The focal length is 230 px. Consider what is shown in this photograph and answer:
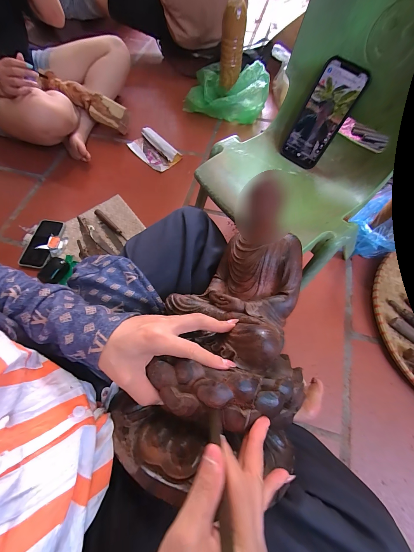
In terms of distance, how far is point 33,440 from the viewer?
20.8cm

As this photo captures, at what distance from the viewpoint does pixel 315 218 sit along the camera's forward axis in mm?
404

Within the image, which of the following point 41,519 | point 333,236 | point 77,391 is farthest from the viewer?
point 333,236

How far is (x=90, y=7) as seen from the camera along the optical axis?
1010mm

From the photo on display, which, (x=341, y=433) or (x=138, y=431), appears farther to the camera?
(x=341, y=433)

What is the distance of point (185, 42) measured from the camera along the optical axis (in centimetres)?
97.4

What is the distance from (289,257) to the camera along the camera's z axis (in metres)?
0.31

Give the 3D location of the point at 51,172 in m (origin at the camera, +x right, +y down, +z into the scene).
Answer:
(-0.524, -0.351, 0.787)

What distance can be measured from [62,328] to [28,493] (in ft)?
0.43

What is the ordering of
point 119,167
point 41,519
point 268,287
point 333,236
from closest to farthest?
1. point 41,519
2. point 268,287
3. point 333,236
4. point 119,167

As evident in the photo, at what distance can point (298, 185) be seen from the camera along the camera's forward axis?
45.4 cm

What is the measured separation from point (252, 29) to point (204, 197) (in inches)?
49.50

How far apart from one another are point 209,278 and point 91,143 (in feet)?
2.58

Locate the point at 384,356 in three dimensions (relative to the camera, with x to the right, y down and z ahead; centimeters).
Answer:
(41.2, 18.8, 54.0)

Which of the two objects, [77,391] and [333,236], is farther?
[333,236]

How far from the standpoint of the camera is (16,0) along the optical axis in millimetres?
694

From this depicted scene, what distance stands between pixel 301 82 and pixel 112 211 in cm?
57.8

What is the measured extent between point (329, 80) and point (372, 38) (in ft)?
0.22

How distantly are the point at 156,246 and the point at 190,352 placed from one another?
0.732ft

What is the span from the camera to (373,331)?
570 mm

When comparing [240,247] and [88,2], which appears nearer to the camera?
[240,247]

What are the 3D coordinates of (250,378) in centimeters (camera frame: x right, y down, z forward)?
(4.2, 9.9, 22.6)

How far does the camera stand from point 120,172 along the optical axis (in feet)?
2.58
